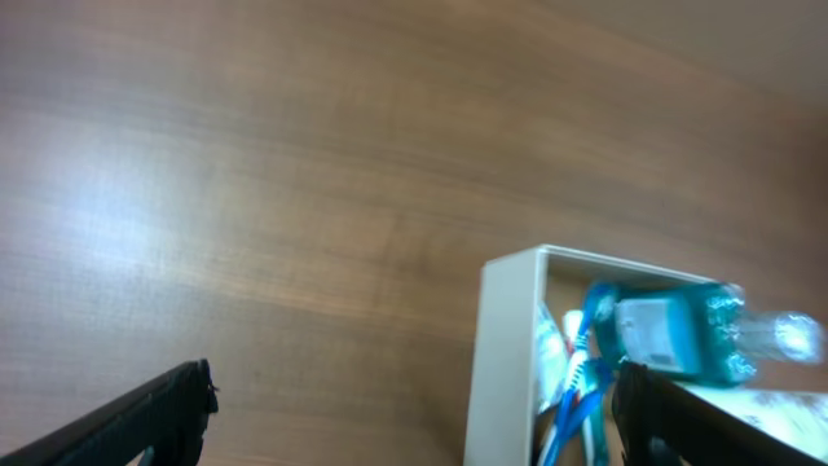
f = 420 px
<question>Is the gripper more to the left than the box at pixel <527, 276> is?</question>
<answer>yes</answer>
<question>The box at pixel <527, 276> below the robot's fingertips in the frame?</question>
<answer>no</answer>
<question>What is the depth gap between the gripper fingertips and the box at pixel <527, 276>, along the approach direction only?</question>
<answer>7.6 in</answer>
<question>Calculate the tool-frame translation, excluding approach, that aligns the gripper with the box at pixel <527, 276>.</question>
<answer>3.2 in right, then 3.6 in down</answer>
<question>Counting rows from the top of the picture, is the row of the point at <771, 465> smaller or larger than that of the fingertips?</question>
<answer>larger</answer>
